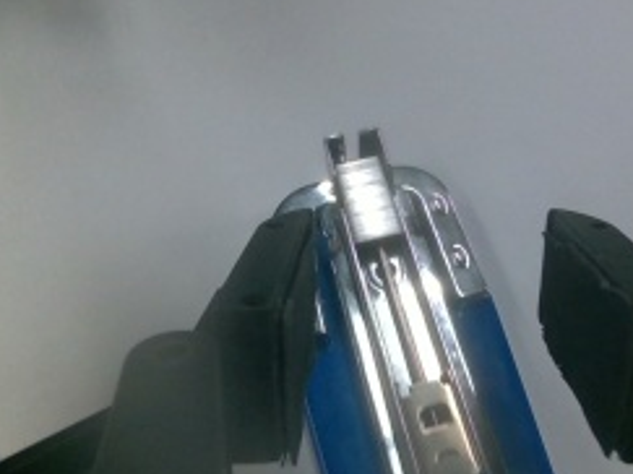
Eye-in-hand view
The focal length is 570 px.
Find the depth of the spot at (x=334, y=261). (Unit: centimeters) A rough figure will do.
14

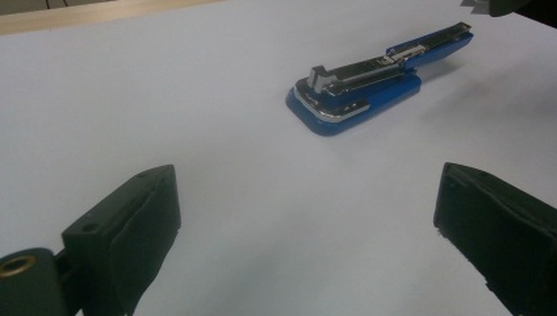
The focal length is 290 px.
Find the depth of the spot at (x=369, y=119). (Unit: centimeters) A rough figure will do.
24

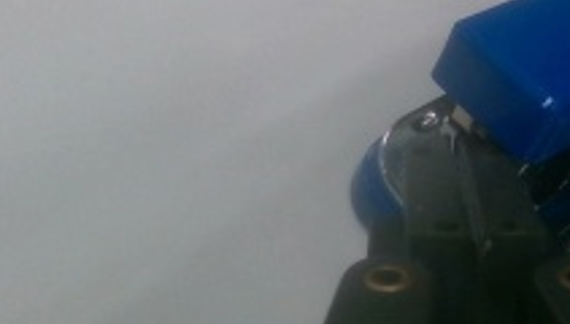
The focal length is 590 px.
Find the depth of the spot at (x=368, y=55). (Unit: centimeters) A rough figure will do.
17

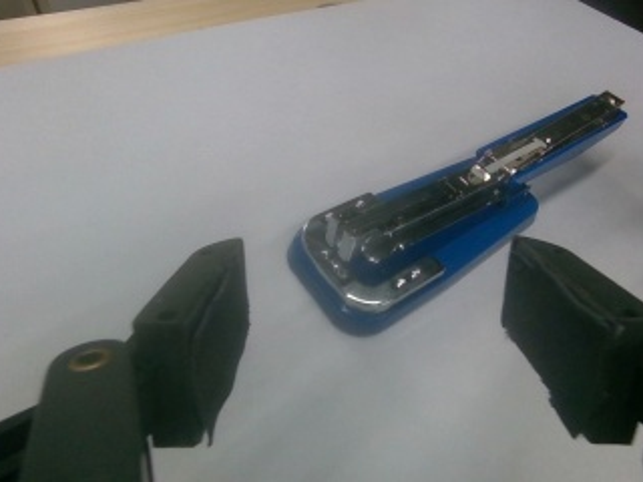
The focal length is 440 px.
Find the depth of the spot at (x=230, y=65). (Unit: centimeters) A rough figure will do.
29

